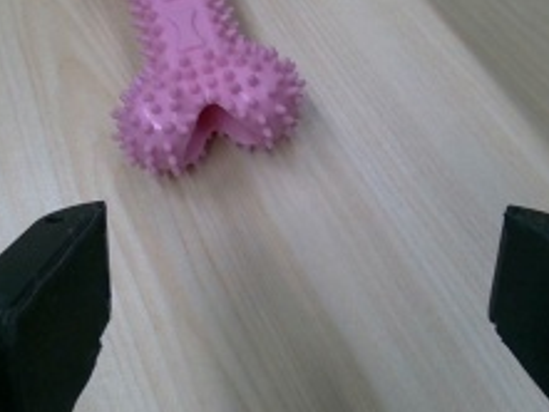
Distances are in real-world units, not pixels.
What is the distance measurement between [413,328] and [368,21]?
4.28 inches

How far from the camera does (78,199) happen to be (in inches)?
6.90

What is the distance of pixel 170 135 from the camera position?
0.500 ft

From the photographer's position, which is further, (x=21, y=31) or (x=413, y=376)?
(x=21, y=31)

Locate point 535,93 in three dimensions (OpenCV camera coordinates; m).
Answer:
(0.087, -0.038, 0.183)

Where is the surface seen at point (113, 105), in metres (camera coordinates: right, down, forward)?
(-0.057, -0.035, 0.187)

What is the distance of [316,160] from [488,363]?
0.078 metres

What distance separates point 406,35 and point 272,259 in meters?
0.094

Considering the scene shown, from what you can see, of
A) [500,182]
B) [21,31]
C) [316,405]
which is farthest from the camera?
[21,31]

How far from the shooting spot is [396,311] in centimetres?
16.0

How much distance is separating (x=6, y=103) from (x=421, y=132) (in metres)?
0.146

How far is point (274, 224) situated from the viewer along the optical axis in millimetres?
170

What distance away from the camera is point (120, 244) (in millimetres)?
170

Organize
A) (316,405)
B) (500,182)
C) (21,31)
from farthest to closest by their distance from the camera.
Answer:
1. (21,31)
2. (500,182)
3. (316,405)

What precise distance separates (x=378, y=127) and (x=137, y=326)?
3.92 inches

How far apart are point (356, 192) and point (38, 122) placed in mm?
113

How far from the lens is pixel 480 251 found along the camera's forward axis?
165 mm

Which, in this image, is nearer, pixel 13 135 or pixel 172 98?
pixel 172 98

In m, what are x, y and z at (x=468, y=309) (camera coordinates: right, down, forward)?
(0.056, 0.030, 0.160)

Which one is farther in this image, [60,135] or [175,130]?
[60,135]

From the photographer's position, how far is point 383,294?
0.531 feet

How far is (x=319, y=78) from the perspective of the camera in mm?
188

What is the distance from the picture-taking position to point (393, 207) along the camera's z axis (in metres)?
0.171
